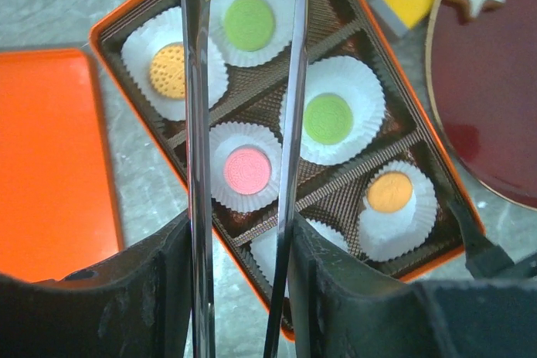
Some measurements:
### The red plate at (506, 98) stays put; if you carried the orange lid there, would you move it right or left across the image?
Right.

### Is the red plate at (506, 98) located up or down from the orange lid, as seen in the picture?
Up.

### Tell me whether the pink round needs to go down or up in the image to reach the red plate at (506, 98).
Up.

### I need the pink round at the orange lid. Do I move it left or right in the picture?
Left.

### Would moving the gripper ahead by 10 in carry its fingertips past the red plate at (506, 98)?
Yes.

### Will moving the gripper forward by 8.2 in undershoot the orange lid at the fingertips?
No.

